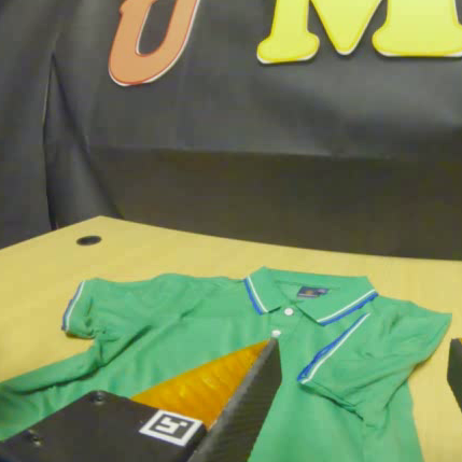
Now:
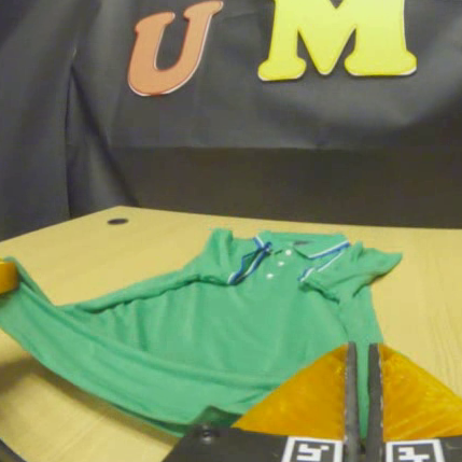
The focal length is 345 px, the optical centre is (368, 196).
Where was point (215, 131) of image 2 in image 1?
[203, 131]
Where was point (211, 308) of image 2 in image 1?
hidden
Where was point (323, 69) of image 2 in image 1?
[343, 47]
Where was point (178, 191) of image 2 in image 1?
[162, 204]
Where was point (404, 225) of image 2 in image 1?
[448, 258]
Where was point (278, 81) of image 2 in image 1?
[282, 63]
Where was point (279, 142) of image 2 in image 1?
[283, 146]
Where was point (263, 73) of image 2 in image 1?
[263, 54]
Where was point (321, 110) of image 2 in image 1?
[340, 103]
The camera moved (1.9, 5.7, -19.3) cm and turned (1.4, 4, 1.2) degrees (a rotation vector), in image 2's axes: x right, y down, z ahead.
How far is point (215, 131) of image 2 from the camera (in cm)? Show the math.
Same point in image 1: (203, 131)
Lens distortion: too large to triangulate
Estimated depth ≈ 72.4 cm
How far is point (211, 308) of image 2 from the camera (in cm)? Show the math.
Same point in image 1: hidden, so can't triangulate
Estimated depth ≈ 36.4 cm
